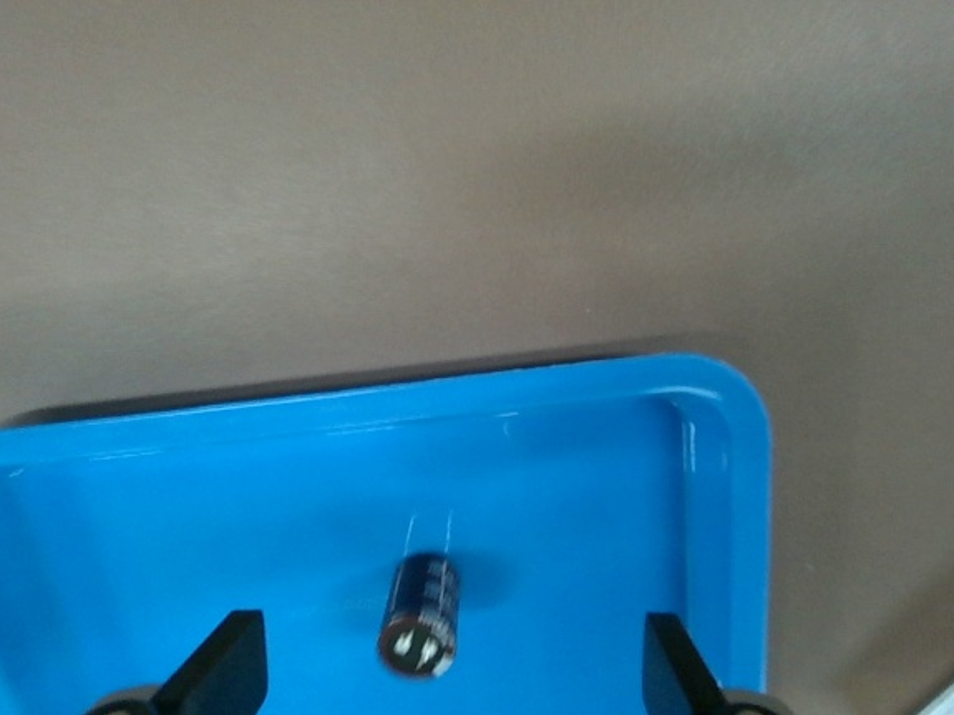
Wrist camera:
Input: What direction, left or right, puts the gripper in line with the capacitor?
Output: Left.
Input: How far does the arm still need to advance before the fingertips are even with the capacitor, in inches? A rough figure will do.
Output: Approximately 3 inches.
